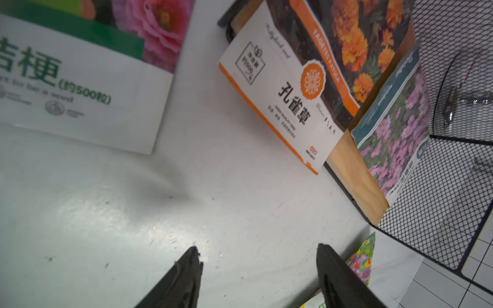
Your fingertips get to the orange marigold seed bag @ (307, 80) if you move the hand 1 inch to the right, 3 inches up and 2 inches forward.
The straight-line distance between the gripper tips and the purple-flower seed bag @ (394, 125) is 7 inches.
